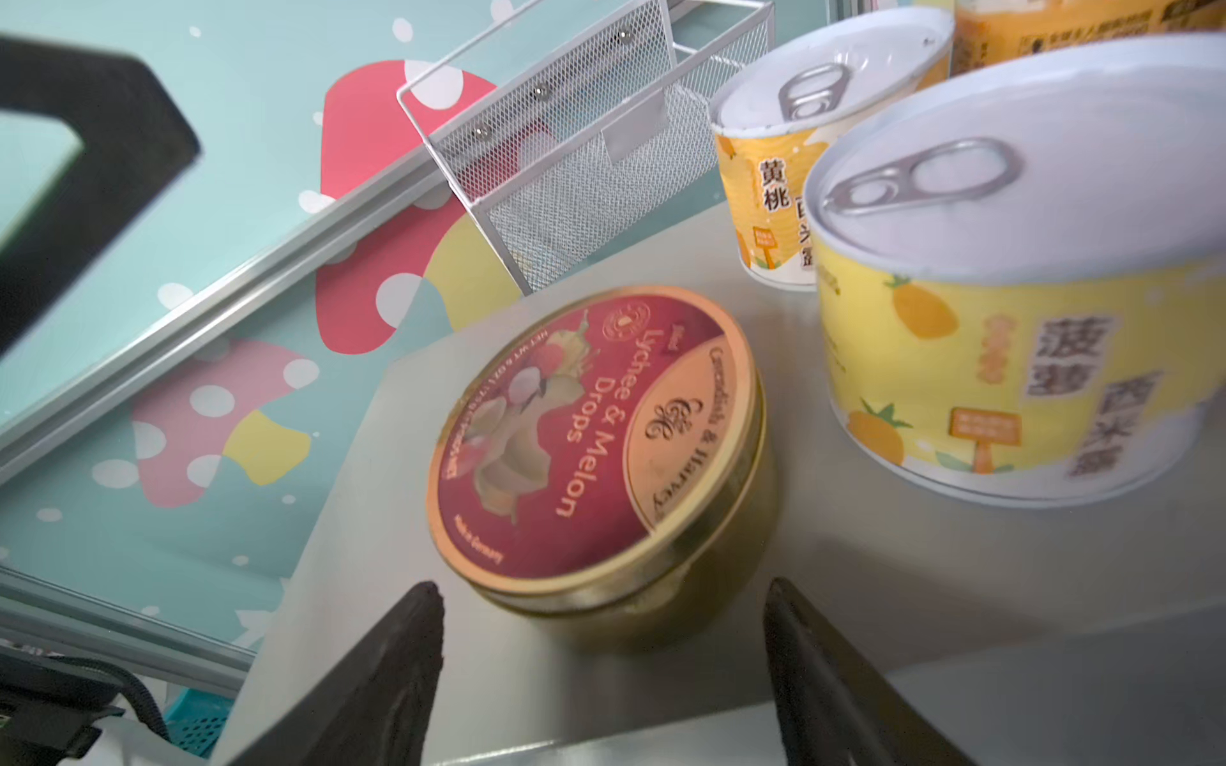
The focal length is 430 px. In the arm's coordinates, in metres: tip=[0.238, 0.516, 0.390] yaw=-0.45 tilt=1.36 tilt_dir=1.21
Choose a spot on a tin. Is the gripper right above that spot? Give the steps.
Tin: at (597, 445)
Spot straight below the gripper: (596, 611)
Gap right in the image ≈ 0.006 m
Gap up in the image ≈ 0.031 m
Image right, in the arm's axes = (cos(yaw), sin(yaw)) = (cos(-0.45), sin(-0.45)) = (0.900, -0.435)
Image up, in the arm's axes = (-sin(yaw), cos(yaw)) = (0.435, 0.900)
Move = gap right * image right + gap up * image up = 0.006 * (0.900, -0.435) + 0.031 * (0.435, 0.900) = (0.019, 0.025) m
Target = tip + move = (0.238, 0.516) + (0.019, 0.025) = (0.257, 0.541) m
Distance to move = sqrt(0.019^2 + 0.025^2) = 0.031 m
Lined up (within 0.02 m)? 0.031 >= 0.02, so no
